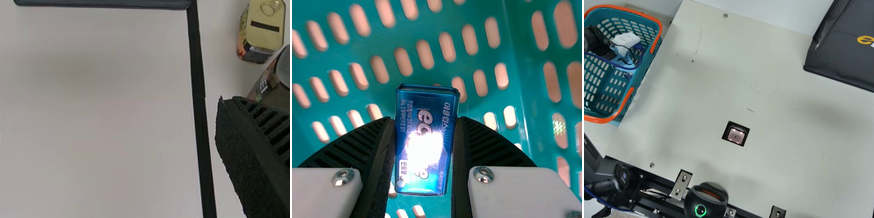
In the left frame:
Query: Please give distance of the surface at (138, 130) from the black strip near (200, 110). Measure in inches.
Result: 3.8 inches
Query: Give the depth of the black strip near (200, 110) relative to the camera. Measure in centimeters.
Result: 47.3 centimeters
